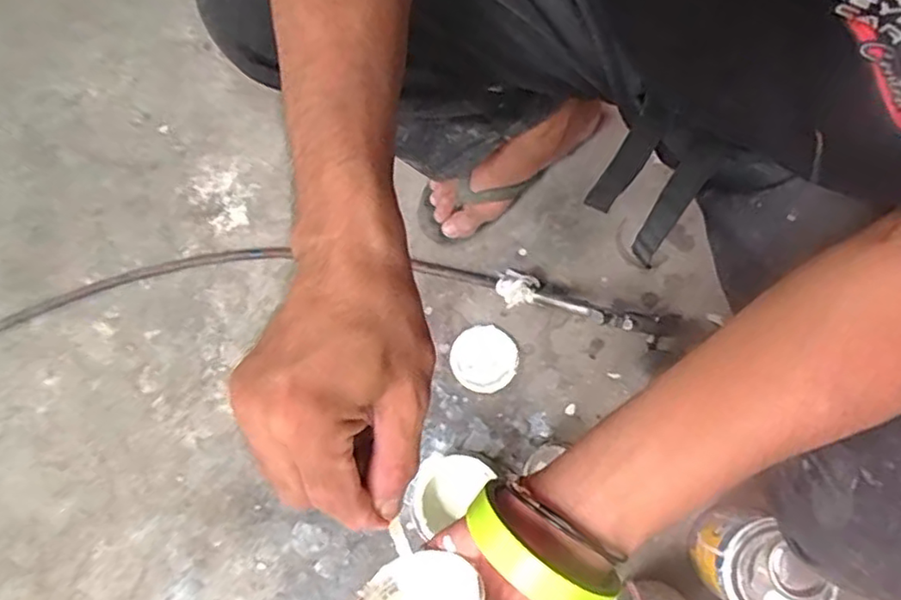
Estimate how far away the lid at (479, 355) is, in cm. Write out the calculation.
Opposite edges: (448, 359), (520, 359)
Actual size ≈ 9.4 cm
Apparent size = 520 - 448 = 72 px
Focal length ≈ 610 px
Depth = focal length × actual size / apparent size = 610 × 9.4 / 72 = 79.6 cm
